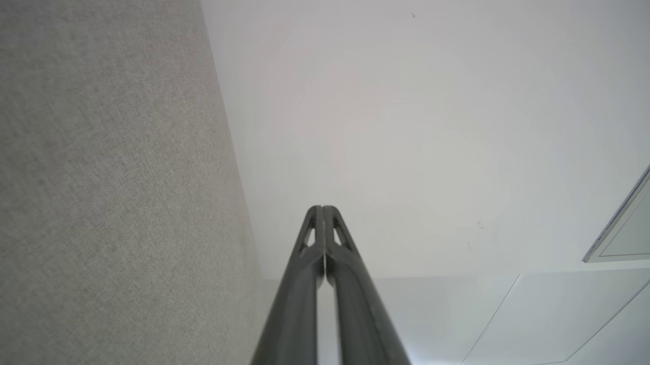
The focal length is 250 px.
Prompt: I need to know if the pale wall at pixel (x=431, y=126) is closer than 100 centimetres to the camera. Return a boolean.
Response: True

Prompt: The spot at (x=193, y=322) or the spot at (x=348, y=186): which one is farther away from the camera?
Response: spot at (x=348, y=186)

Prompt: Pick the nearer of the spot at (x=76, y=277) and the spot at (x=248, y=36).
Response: spot at (x=76, y=277)

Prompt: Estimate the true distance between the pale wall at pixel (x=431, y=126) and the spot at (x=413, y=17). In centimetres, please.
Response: 23.4

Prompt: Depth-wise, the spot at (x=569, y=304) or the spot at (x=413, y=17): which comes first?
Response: spot at (x=413, y=17)

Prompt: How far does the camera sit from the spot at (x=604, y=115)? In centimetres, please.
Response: 55.0

